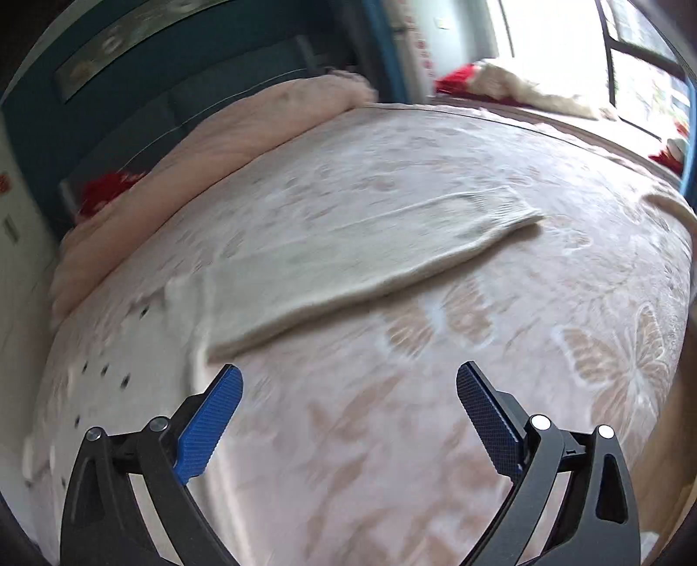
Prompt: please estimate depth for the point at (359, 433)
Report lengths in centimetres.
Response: 16.3 cm

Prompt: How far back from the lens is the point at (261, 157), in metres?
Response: 0.855 m

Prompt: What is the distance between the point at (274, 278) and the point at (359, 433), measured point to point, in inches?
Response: 7.6 in

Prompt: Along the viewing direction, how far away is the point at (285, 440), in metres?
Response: 0.170 m

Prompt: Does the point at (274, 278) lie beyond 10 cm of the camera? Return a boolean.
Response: true

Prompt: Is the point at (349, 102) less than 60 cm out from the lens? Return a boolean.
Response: false

